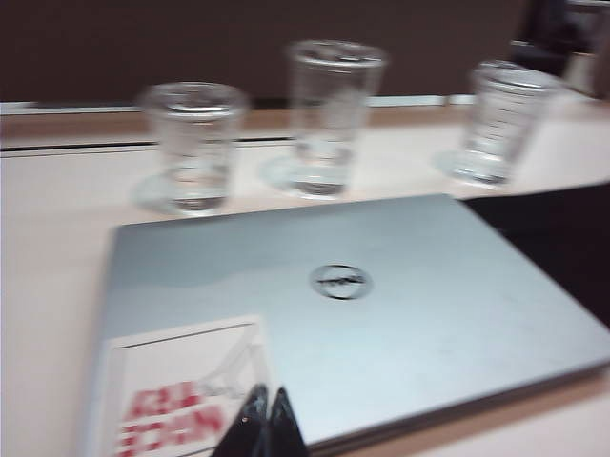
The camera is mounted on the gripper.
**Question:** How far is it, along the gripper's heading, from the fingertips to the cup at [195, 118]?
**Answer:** 29.6 centimeters

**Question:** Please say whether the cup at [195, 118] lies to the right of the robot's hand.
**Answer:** No

